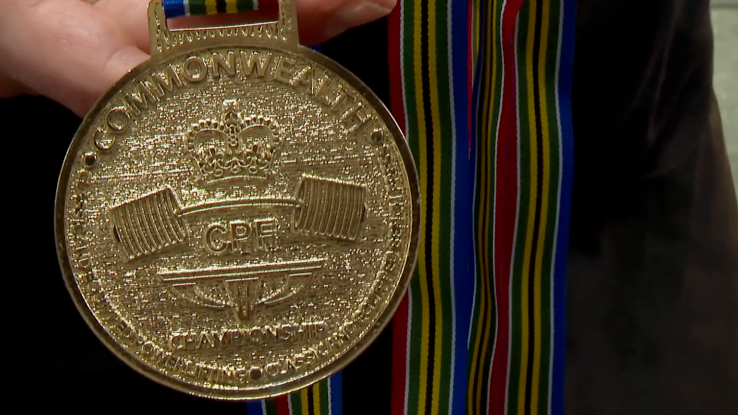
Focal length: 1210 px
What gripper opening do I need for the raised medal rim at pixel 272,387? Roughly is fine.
Approximately 0.08 m.

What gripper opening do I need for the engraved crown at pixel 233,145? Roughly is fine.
Approximately 0.02 m.

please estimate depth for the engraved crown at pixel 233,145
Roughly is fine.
It's about 0.26 m away.

